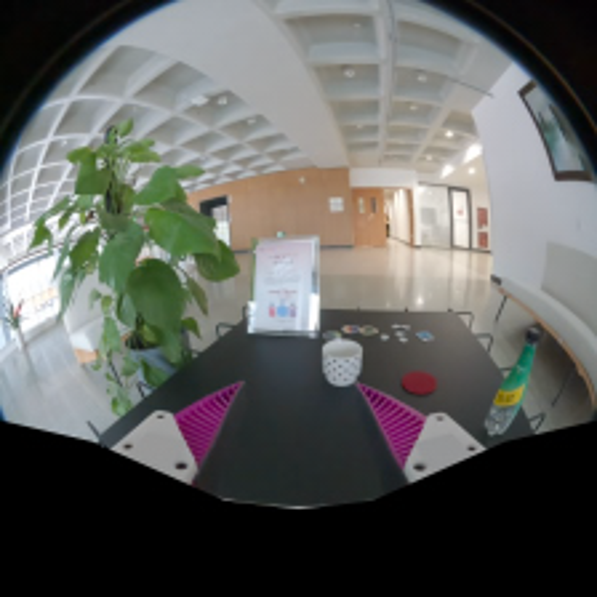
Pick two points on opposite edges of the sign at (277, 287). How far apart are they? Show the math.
Physical size ~ 22.1 cm
Edge pixels: (254, 287), (318, 287)
Size in pixels = 318 - 254 = 64 px
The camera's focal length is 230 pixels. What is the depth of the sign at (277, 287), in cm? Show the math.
Distance from the camera = focal length * physical size / size in pixels = 230 * 22.1 / 64 = 79.4 cm
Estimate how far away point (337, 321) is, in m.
0.865
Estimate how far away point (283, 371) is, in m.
0.572
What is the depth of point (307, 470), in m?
0.286
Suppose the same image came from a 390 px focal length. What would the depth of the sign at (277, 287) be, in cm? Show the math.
Distance from the camera = focal length * physical size / size in pixels = 390 * 22.1 / 64 = 134.7 cm
